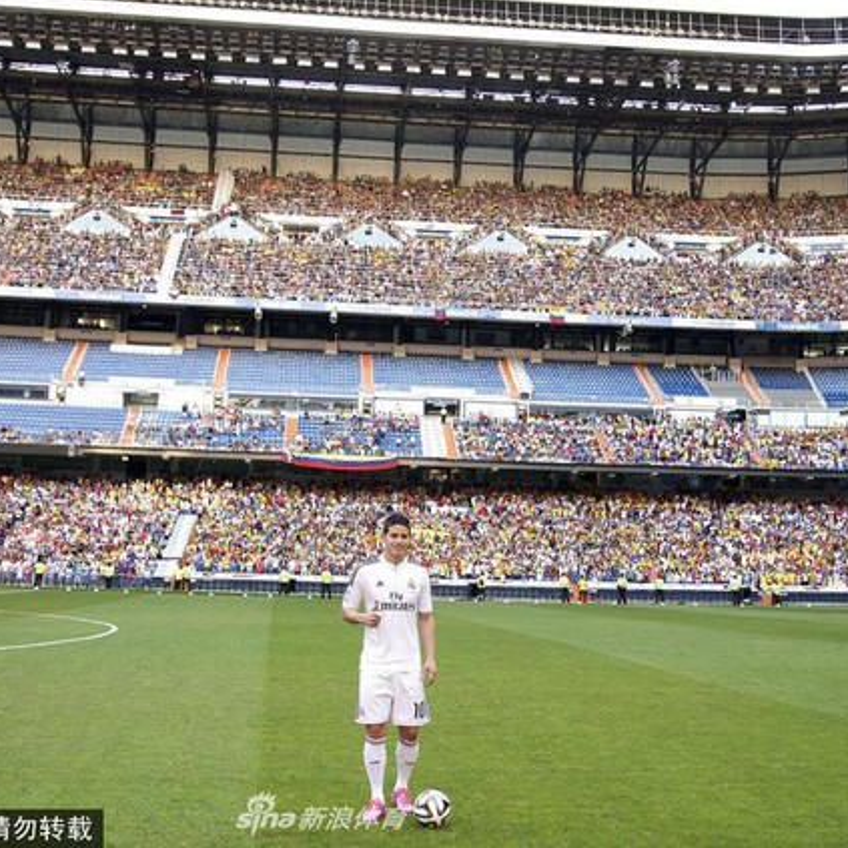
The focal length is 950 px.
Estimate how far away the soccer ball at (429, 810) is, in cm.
702.0
